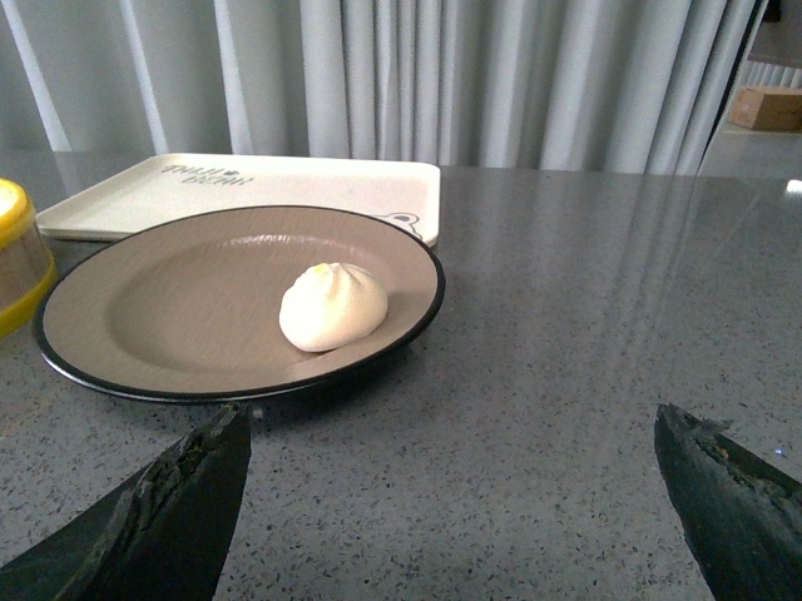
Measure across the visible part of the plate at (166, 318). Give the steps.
Real size ≈ 21.0 cm
Opposite edges: (36, 337), (442, 273)
Size in the image = √((442 − 36)² + (337 − 273)²) = 411 px
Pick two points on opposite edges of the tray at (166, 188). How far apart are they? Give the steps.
Real size ≈ 38.9 cm
Opposite edges: (71, 196), (439, 201)
Size in the image = √((439 − 71)² + (201 − 196)²) = 368 px
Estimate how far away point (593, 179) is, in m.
0.662
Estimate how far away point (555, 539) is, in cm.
20.2
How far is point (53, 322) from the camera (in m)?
0.248
